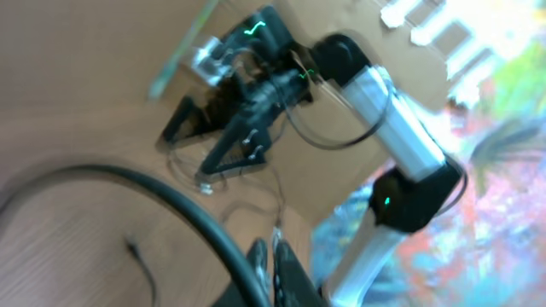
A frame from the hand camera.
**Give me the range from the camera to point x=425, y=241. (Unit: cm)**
105.2 cm.

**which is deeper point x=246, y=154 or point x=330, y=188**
Point x=330, y=188.

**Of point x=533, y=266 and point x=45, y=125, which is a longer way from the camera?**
Point x=533, y=266.

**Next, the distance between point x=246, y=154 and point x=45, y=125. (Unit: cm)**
55.7 cm.

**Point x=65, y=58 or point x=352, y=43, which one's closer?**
Point x=352, y=43.

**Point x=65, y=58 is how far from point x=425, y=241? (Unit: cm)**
125.4 cm.

